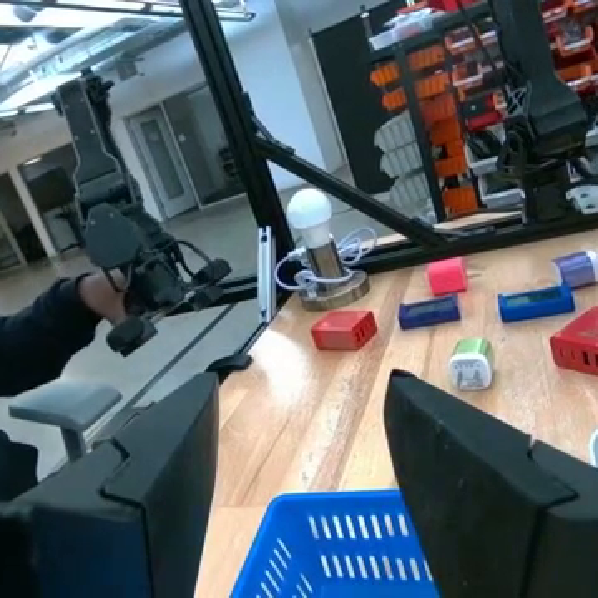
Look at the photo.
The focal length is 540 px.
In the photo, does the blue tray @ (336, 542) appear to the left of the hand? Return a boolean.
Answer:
False
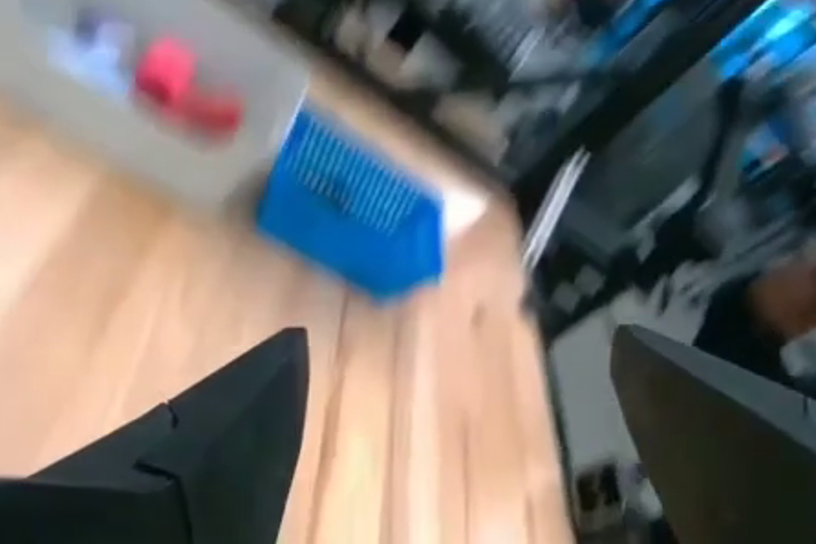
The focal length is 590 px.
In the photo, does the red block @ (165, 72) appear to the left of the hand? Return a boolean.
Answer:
True
